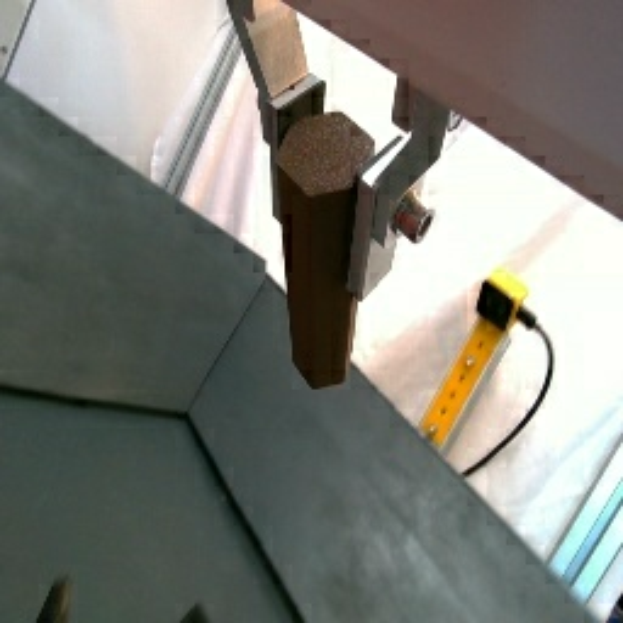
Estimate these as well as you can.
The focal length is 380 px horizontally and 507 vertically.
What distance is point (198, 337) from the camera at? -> ~49.1 cm
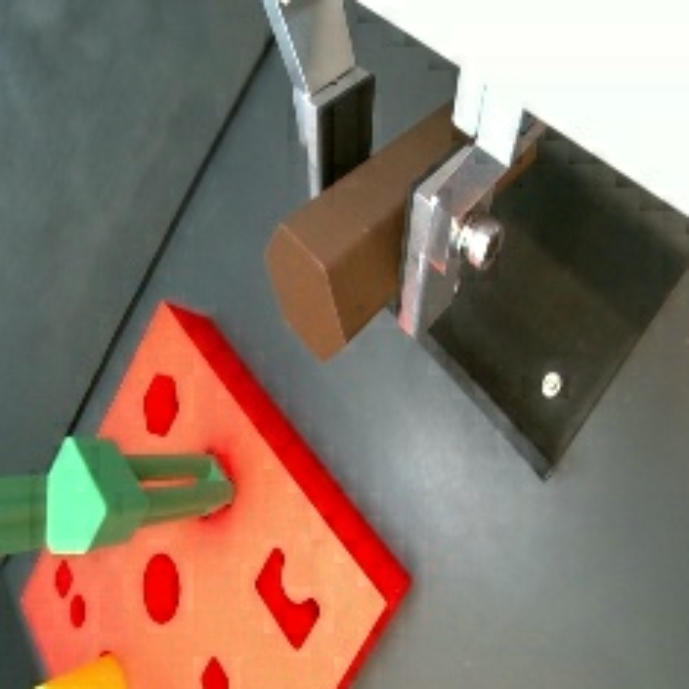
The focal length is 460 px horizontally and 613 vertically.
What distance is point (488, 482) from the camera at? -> ~28.0 cm
